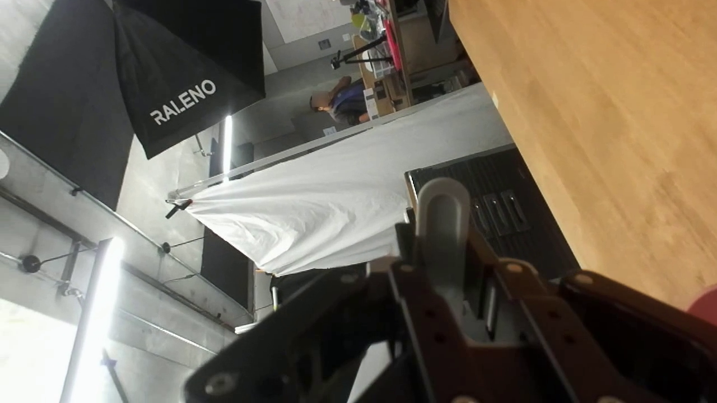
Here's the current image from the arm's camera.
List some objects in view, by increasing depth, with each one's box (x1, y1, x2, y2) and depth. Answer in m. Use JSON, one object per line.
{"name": "black softbox light", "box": [113, 0, 265, 158], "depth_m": 0.970}
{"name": "black panel", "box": [486, 148, 579, 278], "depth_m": 1.564}
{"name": "black drawer cabinet", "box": [408, 146, 579, 279], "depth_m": 1.700}
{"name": "tube light", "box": [60, 238, 124, 403], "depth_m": 1.996}
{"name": "white fabric sheet", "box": [187, 85, 512, 275], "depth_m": 2.251}
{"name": "black panel", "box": [0, 0, 133, 209], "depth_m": 2.765}
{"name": "black tripod", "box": [331, 34, 393, 69], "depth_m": 3.012}
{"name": "black panel", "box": [201, 139, 254, 312], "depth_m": 4.205}

